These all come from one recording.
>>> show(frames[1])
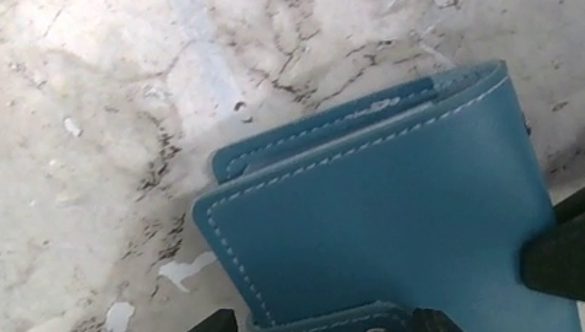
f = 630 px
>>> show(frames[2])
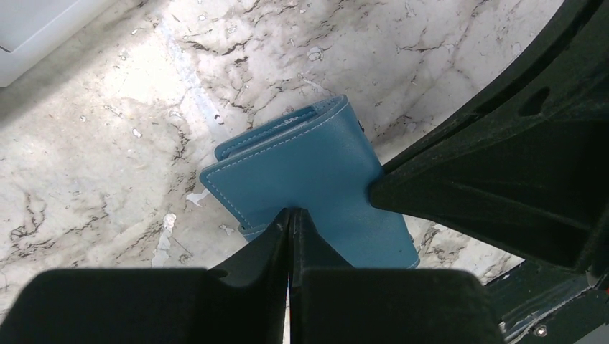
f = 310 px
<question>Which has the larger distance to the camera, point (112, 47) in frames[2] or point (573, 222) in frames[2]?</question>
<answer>Point (112, 47) in frames[2]</answer>
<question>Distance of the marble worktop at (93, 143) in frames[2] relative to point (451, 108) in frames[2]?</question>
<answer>7.9 in</answer>
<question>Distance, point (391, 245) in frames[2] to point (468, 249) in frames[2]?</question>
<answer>4.0 in</answer>
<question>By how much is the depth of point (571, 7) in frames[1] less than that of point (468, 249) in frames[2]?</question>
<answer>2.3 in</answer>
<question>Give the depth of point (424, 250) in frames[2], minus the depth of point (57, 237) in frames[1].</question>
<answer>2.4 in</answer>
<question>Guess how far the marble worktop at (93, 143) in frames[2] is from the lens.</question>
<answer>5.9 in</answer>
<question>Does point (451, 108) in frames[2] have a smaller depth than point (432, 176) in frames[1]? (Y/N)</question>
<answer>N</answer>
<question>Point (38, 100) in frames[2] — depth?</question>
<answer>5.5 in</answer>
